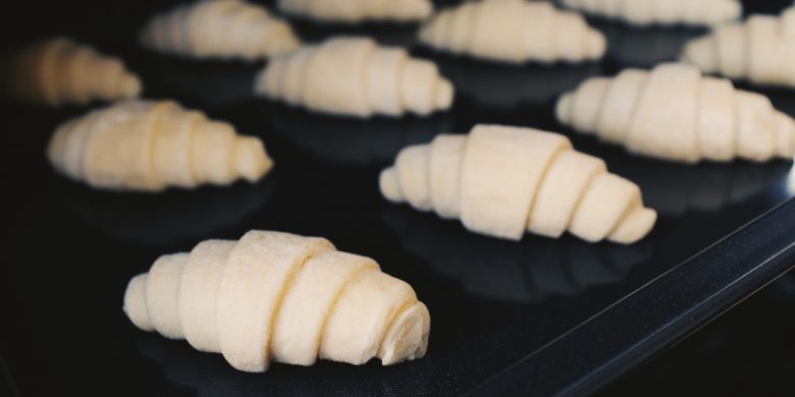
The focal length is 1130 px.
Query: What's the depth of the croissant at <279, 303> in this frame (centimetres)? Roughly is fine. Tell me briefly.
Result: The croissant at <279, 303> is at a depth of 44 cm.
Query: What's the depth to the spot at <784, 173> (centimetres)? Roughly is fine. Answer in a sentence.
Result: The estimated depth of the spot at <784, 173> from the camera is 57 cm.
Query: Given the spot at <793, 328> and the spot at <641, 160>, return the one closer to the camera. Answer in a sentence.
Result: The spot at <793, 328> and the spot at <641, 160> differ in depth, and the closer of them is the spot at <793, 328>.
Query: If I'm looking through this camera, how far away is the spot at <71, 254> (centimetres)? Roughly is fine. Answer in a sentence.
Result: The camera is separated from the spot at <71, 254> by 54 cm.
Query: How distant is the croissant at <279, 303> from the spot at <641, 160> (centimetres)? Roughly is fine. Answer in a sentence.
Result: The spot at <641, 160> and the croissant at <279, 303> are 24 cm apart.
